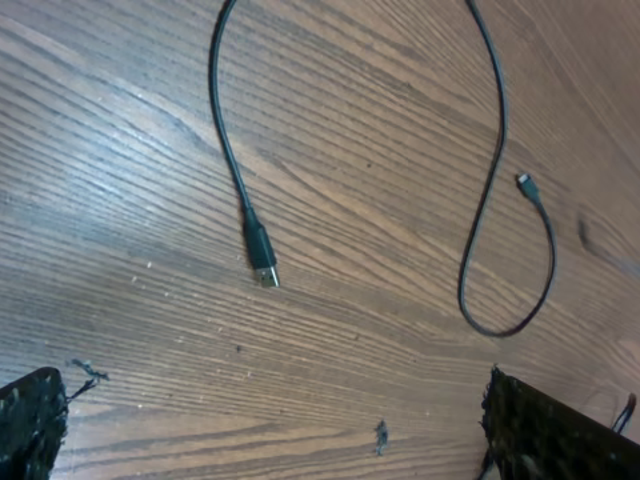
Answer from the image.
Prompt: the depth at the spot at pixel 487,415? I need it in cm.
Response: 10

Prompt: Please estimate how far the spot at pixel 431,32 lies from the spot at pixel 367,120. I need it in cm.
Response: 9

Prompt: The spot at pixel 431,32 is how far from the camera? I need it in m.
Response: 0.33

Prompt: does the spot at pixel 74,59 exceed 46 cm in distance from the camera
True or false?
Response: False.

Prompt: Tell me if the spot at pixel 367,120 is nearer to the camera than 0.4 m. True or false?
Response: True.

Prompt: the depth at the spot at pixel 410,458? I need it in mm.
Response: 386

